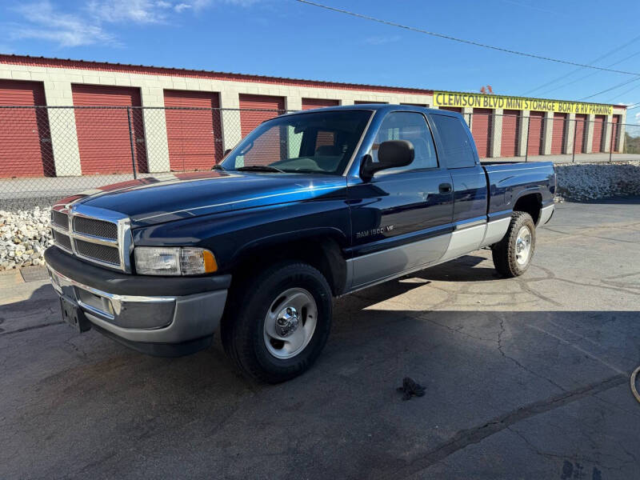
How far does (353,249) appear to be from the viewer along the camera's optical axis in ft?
11.3

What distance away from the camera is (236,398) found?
9.86 ft

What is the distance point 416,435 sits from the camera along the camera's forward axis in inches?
101

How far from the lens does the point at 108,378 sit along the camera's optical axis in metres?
3.30

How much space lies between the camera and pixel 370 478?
2.23 m

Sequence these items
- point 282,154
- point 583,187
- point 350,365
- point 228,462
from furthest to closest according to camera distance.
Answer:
point 583,187, point 282,154, point 350,365, point 228,462

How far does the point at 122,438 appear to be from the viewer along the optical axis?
103 inches

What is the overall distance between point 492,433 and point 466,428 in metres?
0.14

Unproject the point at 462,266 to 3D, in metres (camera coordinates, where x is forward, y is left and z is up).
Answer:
(6.38, -2.02, -0.37)

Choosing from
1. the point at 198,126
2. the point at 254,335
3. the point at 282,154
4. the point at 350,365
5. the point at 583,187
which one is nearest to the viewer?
the point at 254,335

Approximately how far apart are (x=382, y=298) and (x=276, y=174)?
6.83ft

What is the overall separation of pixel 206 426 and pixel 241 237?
115 cm

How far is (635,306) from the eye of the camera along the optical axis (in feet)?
14.9

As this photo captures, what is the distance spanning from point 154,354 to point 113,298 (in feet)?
1.33

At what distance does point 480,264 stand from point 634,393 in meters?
3.58

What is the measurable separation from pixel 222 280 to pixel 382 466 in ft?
4.39

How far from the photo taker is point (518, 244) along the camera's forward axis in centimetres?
562

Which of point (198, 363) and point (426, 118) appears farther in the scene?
point (426, 118)

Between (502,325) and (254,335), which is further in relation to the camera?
(502,325)

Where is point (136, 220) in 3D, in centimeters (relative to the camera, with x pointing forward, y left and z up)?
(257, 105, 11)

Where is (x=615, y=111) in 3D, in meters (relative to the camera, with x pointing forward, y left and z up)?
(42.16, -27.64, 12.00)

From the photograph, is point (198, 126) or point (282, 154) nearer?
point (282, 154)

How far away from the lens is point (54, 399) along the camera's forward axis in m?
3.04
